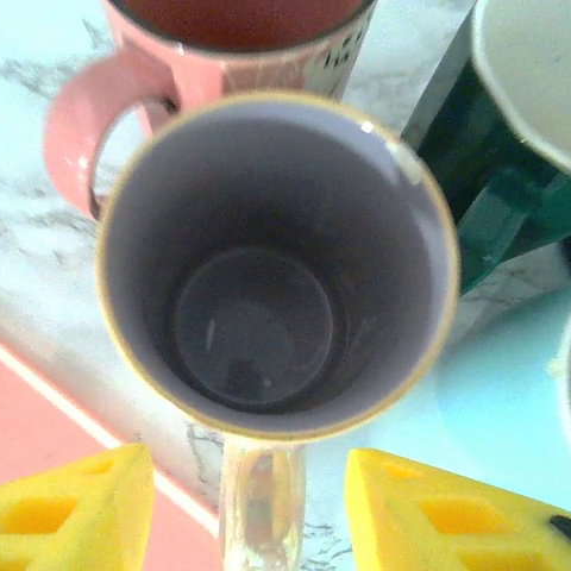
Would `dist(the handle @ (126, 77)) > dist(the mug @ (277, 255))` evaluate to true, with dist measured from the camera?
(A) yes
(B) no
B
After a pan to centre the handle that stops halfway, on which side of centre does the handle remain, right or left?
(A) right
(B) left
B
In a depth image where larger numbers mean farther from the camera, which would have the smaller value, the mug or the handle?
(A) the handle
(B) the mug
A
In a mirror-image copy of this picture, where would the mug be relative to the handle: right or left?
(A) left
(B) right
A
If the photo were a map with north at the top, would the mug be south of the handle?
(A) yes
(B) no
A
